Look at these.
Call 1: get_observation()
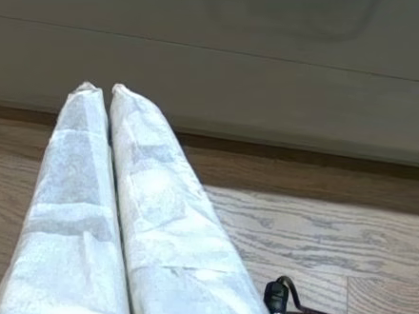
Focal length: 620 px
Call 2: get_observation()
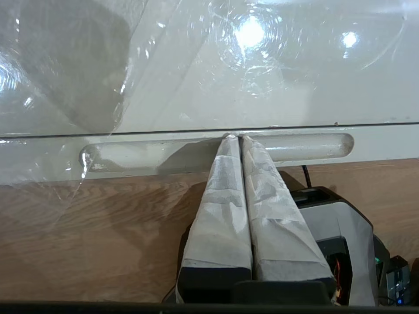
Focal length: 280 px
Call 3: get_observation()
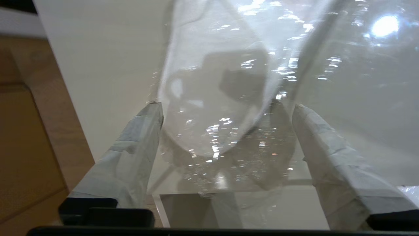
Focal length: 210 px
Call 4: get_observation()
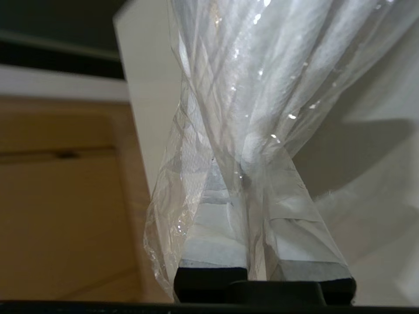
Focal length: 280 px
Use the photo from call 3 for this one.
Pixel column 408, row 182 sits 16.6 cm from the camera.
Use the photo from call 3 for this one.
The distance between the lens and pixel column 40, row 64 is 125.2 cm.
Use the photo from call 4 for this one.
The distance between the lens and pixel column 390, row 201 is 18.1 cm.
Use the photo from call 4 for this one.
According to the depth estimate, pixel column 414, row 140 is 16.8 cm from the camera.
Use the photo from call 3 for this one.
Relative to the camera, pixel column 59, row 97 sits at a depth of 124.4 cm.
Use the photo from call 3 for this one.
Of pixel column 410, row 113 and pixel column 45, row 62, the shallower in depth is pixel column 410, row 113.
